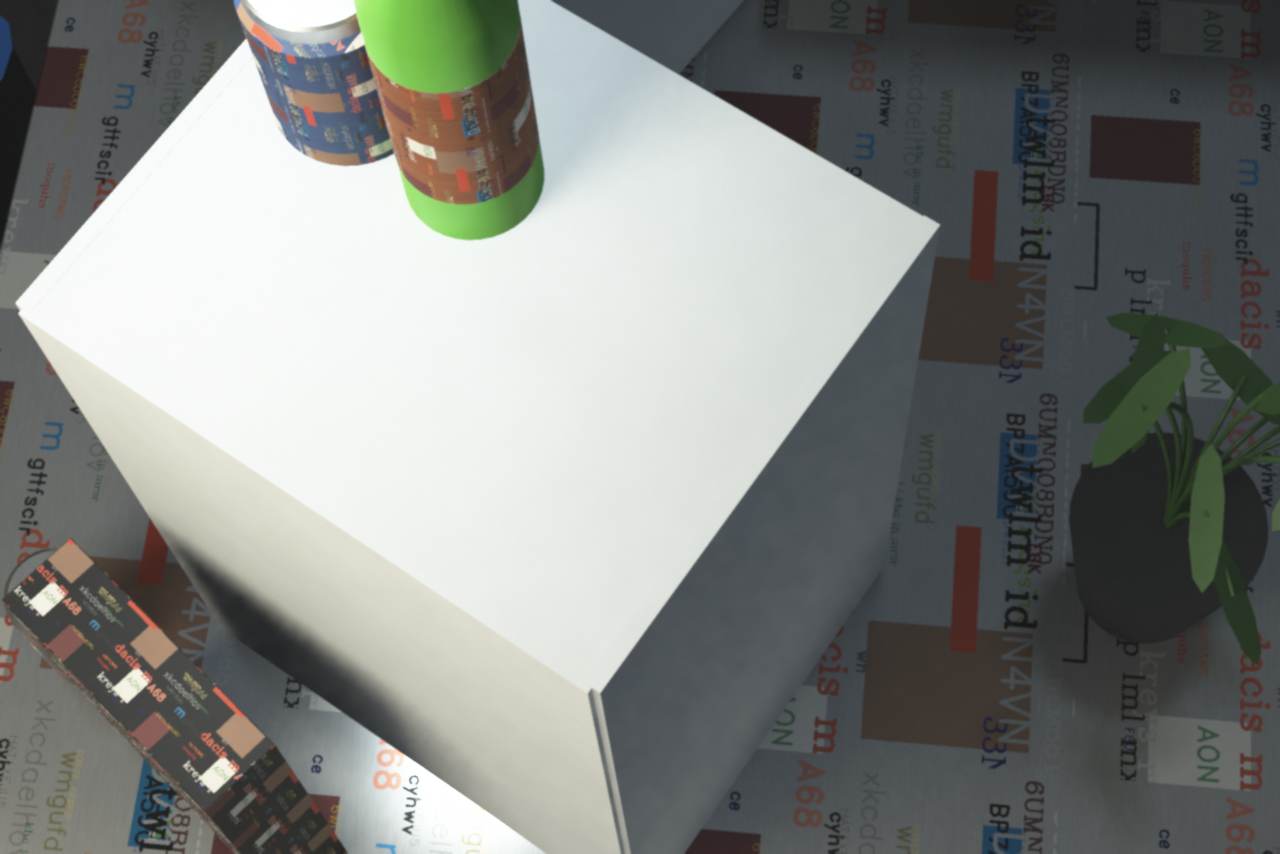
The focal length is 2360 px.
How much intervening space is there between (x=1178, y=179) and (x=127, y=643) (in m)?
0.904

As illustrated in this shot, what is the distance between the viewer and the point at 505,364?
122.9 centimetres

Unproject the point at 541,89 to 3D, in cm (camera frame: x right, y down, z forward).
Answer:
(-5.4, -18.5, 129.4)

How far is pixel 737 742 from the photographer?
5.242 feet

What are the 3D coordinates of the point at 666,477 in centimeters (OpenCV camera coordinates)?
(1.3, 2.6, 120.1)

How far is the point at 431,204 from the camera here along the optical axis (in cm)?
123.2

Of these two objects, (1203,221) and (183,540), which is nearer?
(183,540)

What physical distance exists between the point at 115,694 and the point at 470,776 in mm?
270

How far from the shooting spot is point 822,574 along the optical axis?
1527 mm

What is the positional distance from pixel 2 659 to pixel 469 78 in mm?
806

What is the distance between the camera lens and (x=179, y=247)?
1264 millimetres

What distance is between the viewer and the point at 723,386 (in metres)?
1.219

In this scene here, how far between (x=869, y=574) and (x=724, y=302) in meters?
0.506

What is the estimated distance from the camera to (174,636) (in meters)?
1.738

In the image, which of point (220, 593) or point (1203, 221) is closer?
point (220, 593)

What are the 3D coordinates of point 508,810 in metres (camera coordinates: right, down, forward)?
(-0.089, 0.261, 1.609)

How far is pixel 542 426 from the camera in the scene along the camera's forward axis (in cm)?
121.5

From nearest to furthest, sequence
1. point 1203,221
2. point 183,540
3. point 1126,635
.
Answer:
point 183,540 → point 1126,635 → point 1203,221

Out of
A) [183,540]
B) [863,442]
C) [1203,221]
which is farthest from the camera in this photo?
[1203,221]

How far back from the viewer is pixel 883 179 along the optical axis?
1.864m

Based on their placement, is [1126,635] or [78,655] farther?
[1126,635]

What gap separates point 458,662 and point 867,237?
320mm

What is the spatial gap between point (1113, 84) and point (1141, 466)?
1.307 feet
